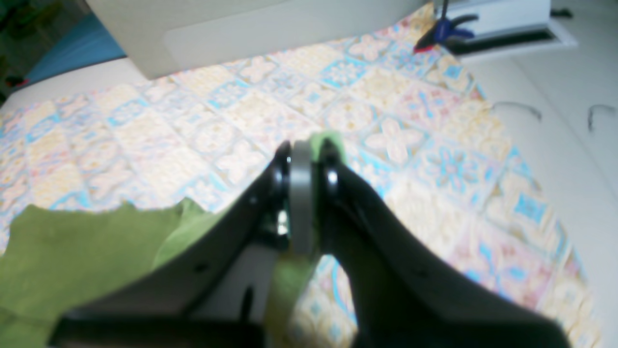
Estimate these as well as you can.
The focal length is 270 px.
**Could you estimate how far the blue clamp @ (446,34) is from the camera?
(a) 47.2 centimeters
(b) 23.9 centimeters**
(a) 47.2 centimeters

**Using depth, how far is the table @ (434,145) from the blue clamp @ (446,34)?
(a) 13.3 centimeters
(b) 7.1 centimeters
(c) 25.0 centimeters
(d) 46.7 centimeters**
(c) 25.0 centimeters

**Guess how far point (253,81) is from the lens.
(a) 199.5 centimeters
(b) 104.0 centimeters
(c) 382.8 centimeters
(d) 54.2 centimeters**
(d) 54.2 centimeters

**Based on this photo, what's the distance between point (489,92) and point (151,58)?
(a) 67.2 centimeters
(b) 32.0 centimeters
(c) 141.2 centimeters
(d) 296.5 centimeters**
(a) 67.2 centimeters

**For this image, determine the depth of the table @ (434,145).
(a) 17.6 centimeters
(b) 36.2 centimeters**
(b) 36.2 centimeters

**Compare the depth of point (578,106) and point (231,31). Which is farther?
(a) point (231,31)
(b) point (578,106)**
(a) point (231,31)

